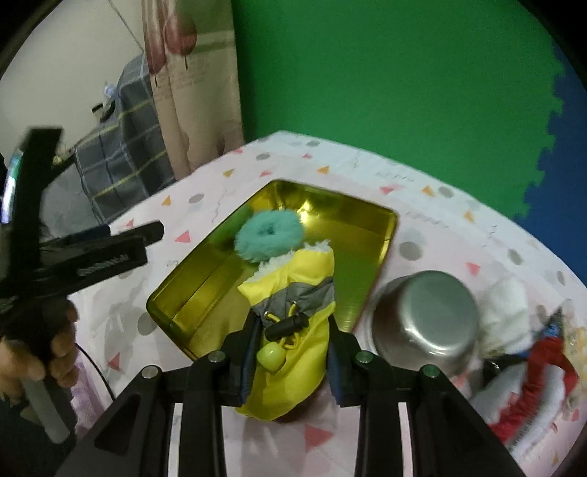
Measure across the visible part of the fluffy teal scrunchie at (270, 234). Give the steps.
Actual size ≈ 8.3 cm
Edge pixels: (234, 246), (300, 222)
Apparent size = √((300 - 234)² + (246 - 222)²) = 70 px
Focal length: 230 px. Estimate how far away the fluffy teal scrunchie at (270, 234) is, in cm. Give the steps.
Distance = focal length × actual size / apparent size = 230 × 8.3 / 70 = 27.3 cm
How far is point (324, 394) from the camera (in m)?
0.164
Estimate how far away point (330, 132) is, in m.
0.479
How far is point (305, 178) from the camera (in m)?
0.381
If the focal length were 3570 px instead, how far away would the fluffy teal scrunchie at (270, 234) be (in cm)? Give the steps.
Distance = focal length × actual size / apparent size = 3570 × 8.3 / 70 = 423.3 cm
